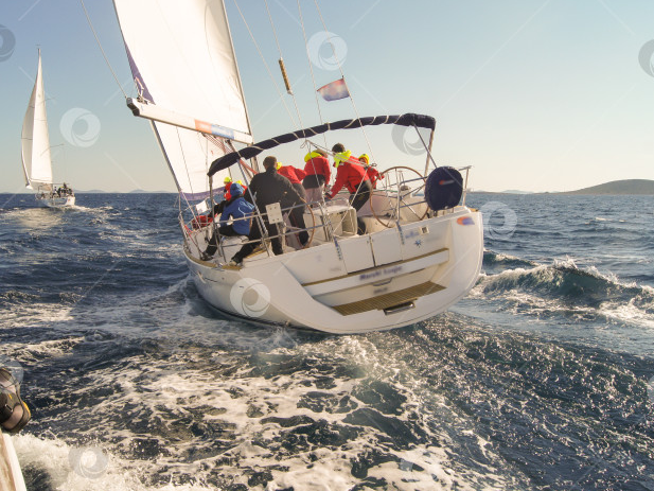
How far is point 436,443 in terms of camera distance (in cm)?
330

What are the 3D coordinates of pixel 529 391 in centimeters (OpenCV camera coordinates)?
(195, 141, 404)

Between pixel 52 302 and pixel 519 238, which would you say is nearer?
pixel 52 302

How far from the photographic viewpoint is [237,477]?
9.43 feet

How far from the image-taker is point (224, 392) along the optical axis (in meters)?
4.13

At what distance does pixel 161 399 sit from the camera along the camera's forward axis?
3971 mm

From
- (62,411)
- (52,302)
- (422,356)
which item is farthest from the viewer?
(52,302)

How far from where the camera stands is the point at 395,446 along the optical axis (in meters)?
3.26

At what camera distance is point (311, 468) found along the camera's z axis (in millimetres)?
3005

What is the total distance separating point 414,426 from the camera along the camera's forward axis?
351 cm

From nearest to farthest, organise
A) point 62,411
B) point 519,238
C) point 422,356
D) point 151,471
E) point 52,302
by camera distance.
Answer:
point 151,471 → point 62,411 → point 422,356 → point 52,302 → point 519,238

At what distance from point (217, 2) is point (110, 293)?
22.8ft

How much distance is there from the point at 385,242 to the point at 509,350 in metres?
1.97

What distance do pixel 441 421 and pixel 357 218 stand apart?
340 cm

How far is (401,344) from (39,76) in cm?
3983

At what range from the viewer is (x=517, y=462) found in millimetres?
3076

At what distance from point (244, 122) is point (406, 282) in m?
6.40

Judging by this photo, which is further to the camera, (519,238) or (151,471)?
(519,238)

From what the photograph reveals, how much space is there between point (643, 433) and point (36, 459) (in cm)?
470

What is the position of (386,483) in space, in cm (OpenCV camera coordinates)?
(41, 164, 287)

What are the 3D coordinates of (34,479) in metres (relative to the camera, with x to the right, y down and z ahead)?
(-2.03, 1.62, 2.76)

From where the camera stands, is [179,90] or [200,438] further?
[179,90]

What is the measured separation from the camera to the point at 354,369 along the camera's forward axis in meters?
4.63
